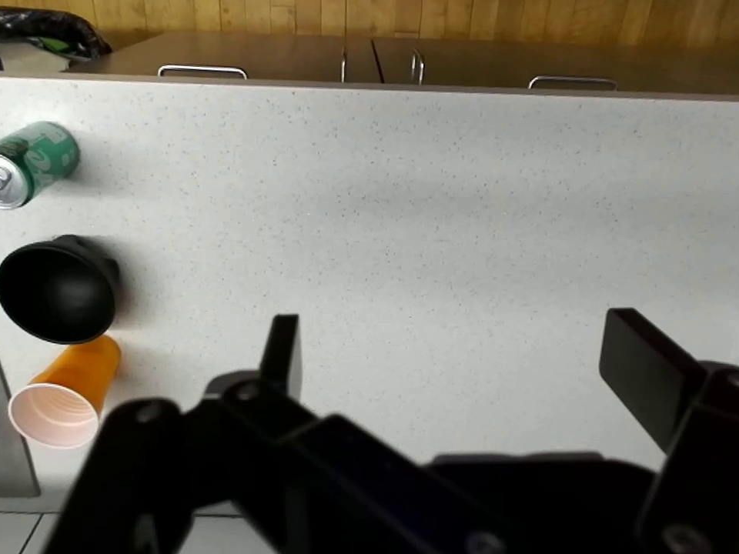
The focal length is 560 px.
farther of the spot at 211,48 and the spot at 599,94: spot at 211,48
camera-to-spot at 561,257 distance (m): 0.64
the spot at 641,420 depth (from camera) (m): 0.14
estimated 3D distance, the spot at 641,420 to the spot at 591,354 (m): 0.61
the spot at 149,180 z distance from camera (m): 0.59
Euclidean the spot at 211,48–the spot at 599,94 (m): 0.72
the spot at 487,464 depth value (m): 0.10
